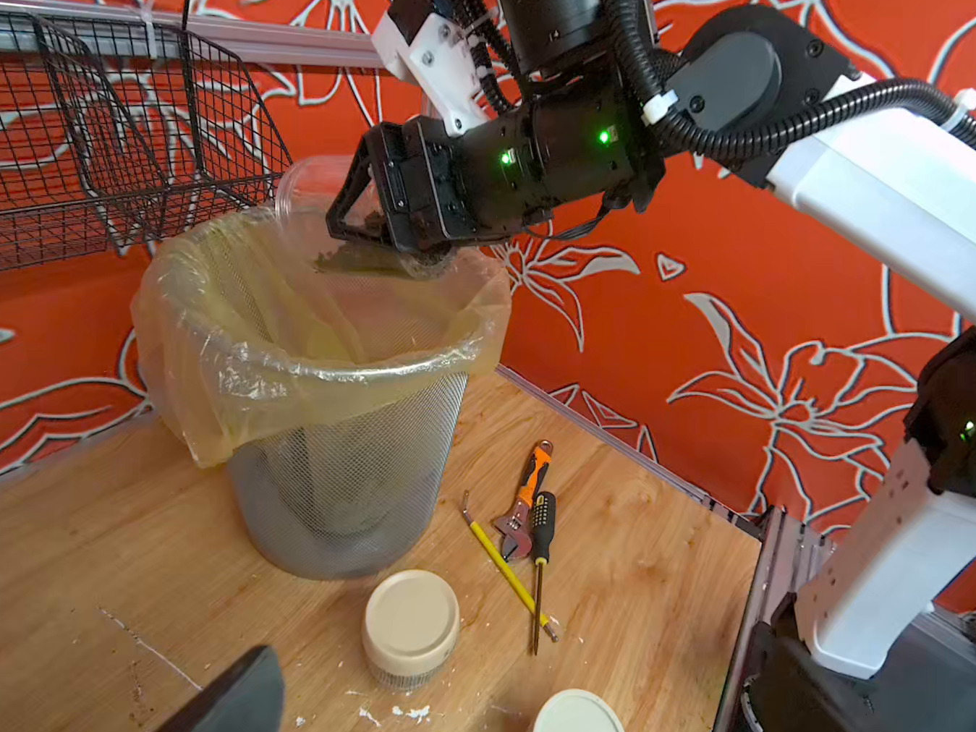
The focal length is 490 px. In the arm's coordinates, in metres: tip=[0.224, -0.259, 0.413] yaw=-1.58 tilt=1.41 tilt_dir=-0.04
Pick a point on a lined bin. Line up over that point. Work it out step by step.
Lined bin: at (341, 483)
Going straight down, the gripper lands: below the picture
Error right in the picture ~ -0.103 m
Error up in the picture ~ 0.247 m
Picture right, in the arm's axes = (cos(yaw), sin(yaw)) = (cos(-1.58), sin(-1.58)) = (-0.009, -1.000)
Picture up, in the arm's axes = (-sin(yaw), cos(yaw)) = (1.000, -0.009)
Move = error right * picture right + error up * picture up = -0.103 * (-0.009, -1.000) + 0.247 * (1.000, -0.009) = (0.248, 0.101) m
New position = tip + move = (0.224, -0.259) + (0.248, 0.101) = (0.472, -0.158) m
Distance to move = sqrt(0.248**2 + 0.101**2) = 0.268 m
Already lined up (within 0.02 m)? 0.268 >= 0.02, so no
